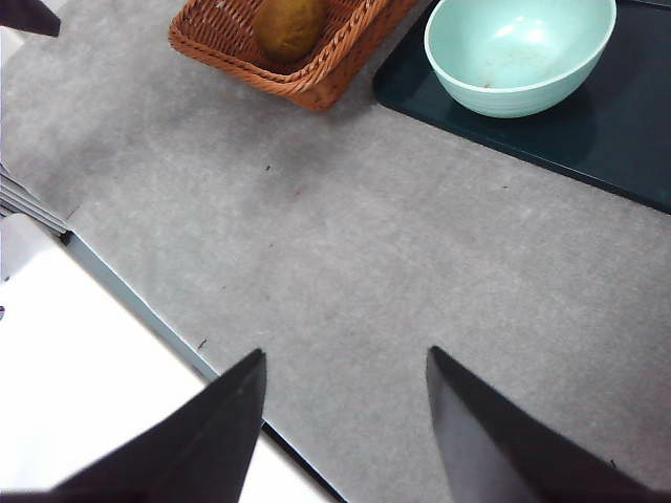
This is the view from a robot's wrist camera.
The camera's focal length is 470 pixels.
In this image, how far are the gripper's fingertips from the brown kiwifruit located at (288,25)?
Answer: 37.1 centimetres
